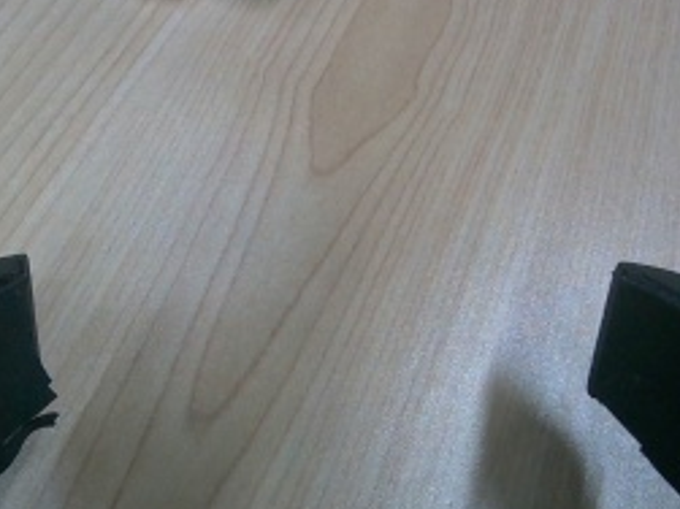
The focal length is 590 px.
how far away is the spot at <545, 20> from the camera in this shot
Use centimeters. Close to 16.1 cm.
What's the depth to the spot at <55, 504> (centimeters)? Somewhere near 9.2 cm.
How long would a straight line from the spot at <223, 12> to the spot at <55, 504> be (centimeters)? ~12.4 cm
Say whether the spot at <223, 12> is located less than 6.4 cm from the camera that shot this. no
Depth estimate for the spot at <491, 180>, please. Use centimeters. 13.4 cm from the camera.
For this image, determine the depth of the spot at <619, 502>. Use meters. Its depth is about 0.103 m.
